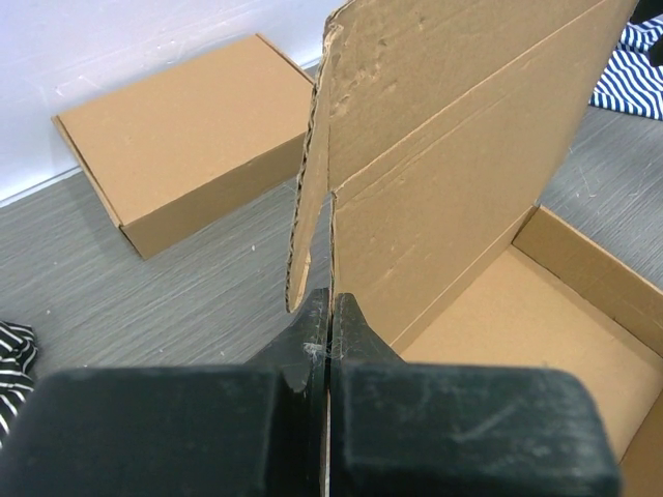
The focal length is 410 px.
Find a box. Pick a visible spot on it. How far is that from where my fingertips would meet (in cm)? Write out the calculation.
Where the fingertips would meet: at (325, 296), depth ≈ 14.9 cm
Box: at (182, 145), depth ≈ 41.3 cm
Forward = object depth − fingertip depth = 41.3 − 14.9 = 26.4 cm
Right of the fingertips ≈ -15.0 cm
Down from the fingertips ≈ -12.4 cm
Distance = √(forward² + right² + down²) = √(26.4² + (-15.0)² + (-12.4)²) = 32.8 cm
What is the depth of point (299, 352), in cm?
8.9
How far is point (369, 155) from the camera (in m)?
0.138
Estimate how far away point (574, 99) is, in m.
0.274
